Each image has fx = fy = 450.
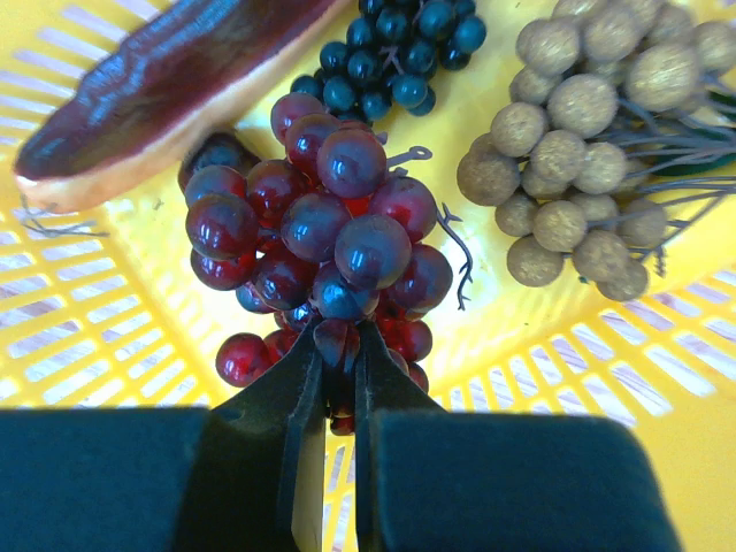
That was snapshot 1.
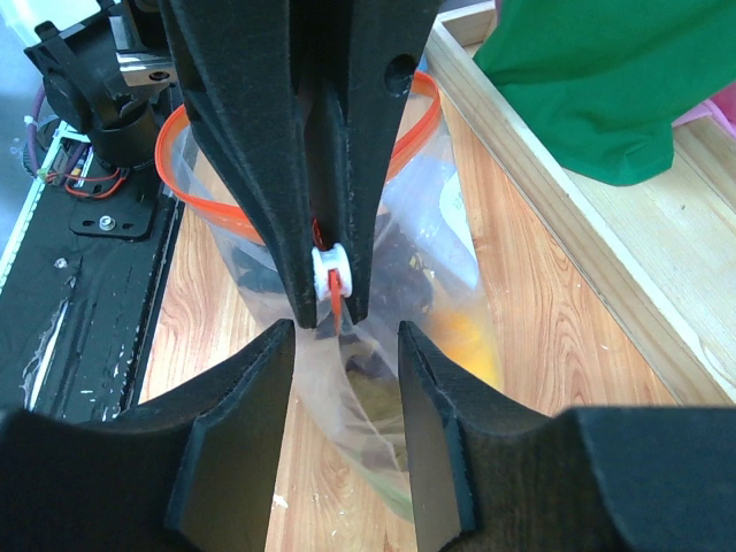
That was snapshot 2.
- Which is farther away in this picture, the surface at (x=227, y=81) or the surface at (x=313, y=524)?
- The surface at (x=313, y=524)
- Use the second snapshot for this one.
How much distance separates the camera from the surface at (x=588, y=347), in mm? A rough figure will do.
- 415 mm
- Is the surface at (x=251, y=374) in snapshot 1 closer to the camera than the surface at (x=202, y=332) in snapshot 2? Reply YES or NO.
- YES
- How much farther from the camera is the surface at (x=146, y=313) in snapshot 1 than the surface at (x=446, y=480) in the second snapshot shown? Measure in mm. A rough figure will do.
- 239 mm
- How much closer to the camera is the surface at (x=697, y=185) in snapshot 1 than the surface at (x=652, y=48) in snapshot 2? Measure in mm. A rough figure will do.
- 225 mm
